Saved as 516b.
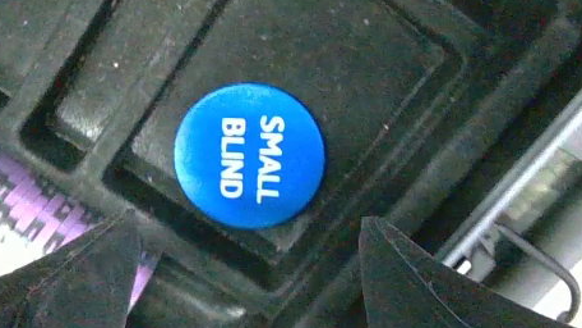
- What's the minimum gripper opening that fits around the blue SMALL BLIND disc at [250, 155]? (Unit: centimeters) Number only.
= 5.0
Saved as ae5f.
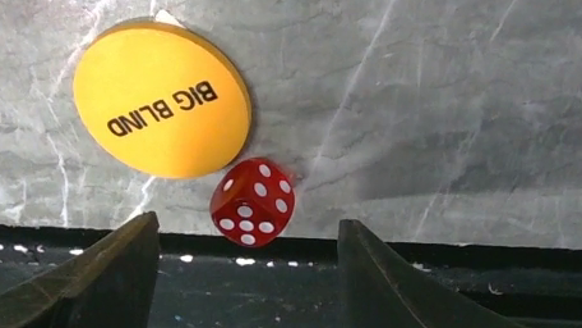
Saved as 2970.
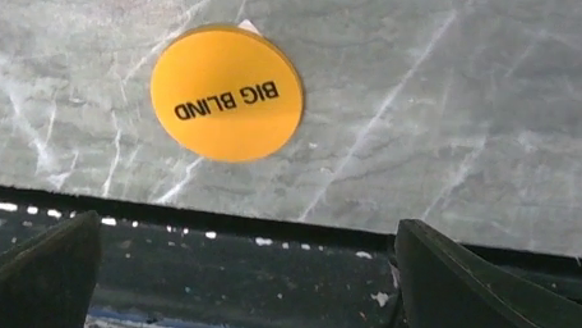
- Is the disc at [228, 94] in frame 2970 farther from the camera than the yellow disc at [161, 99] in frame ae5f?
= Yes.
